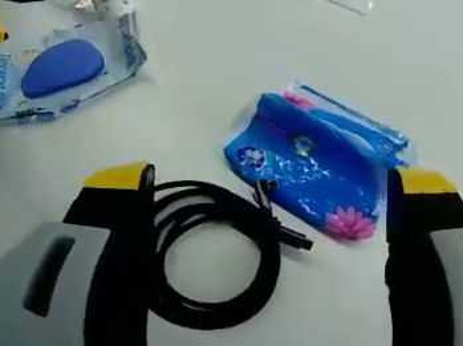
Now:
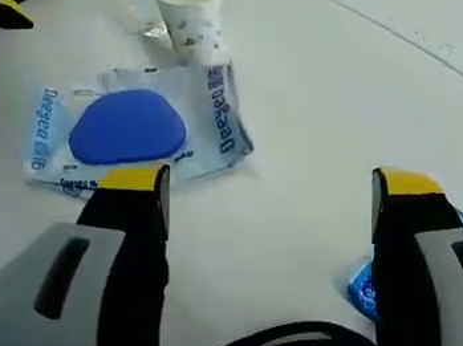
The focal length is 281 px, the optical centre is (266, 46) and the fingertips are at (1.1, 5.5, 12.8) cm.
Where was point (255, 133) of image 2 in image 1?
[148, 48]
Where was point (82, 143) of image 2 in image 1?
[30, 85]
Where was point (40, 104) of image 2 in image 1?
out of view
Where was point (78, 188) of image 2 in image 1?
[28, 116]
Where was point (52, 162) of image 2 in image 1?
[8, 103]
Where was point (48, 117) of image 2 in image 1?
[5, 73]
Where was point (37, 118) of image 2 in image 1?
out of view
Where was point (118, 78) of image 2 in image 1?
[55, 36]
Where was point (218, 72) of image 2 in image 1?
[126, 18]
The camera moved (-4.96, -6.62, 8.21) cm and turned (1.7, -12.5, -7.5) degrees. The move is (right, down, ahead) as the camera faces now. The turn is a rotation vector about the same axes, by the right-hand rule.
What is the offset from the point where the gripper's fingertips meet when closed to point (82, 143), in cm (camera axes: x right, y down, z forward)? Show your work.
Same point in image 1: (30, 85)
Lens distortion: too large to triangulate
Estimated depth ≈ 19.5 cm
Right of the camera ≈ -16.0 cm
Down from the camera ≈ 8.5 cm
From the fingertips = (right, down, depth) − fingertips = (-16.0, 8.5, 19.5) − (1.1, 5.5, 12.8) = (-17.1, 3.0, 6.7) cm
Would the fingertips close on that exact spot? no
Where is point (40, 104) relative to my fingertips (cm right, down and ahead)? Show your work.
Same point in image 1: out of view, so can't triangulate
Estimated depth ≈ 20.6 cm
Right of the camera ≈ -22.3 cm
Down from the camera ≈ 5.7 cm
From the fingertips = (right, down, depth) − fingertips = (-22.3, 5.7, 20.6) − (1.1, 5.5, 12.8) = (-23.4, 0.2, 7.8) cm
Would the fingertips close on that exact spot? no
